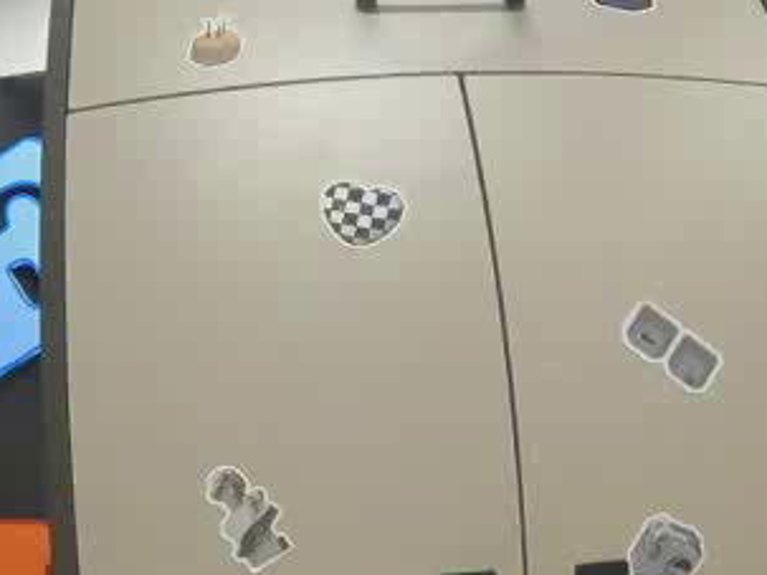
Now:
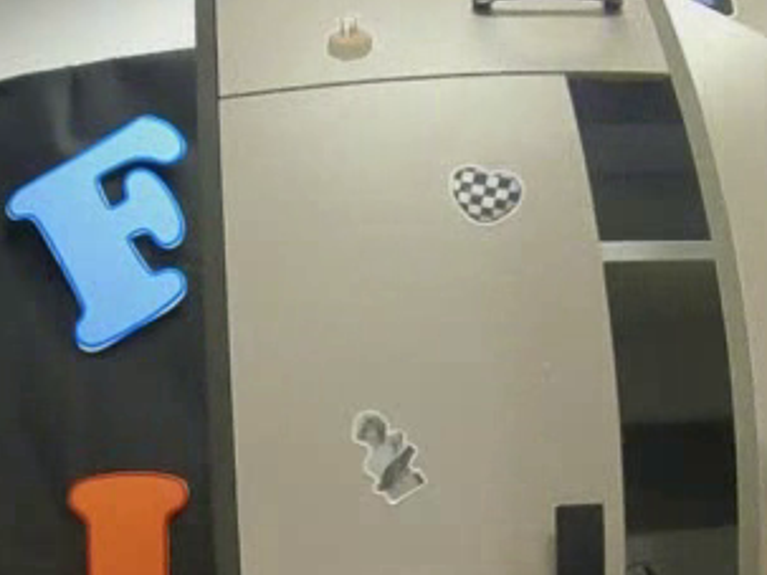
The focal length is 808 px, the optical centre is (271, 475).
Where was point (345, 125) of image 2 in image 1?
[206, 137]
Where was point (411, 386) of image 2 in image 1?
[271, 428]
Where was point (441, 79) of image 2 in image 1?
[317, 84]
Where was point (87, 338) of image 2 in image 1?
out of view
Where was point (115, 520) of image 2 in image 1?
out of view
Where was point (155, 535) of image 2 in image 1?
out of view
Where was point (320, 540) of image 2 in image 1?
out of view
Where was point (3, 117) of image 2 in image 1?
out of view
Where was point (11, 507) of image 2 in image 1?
out of view
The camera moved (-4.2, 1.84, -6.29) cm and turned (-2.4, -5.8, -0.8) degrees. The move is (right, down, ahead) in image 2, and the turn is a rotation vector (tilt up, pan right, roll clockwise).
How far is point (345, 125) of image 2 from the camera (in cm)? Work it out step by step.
Same point in image 1: (206, 137)
Lens distortion: too large to triangulate
Estimated depth ≈ 52.1 cm
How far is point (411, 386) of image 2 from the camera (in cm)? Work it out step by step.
Same point in image 1: (271, 428)
Lens distortion: too large to triangulate
Estimated depth ≈ 51.4 cm
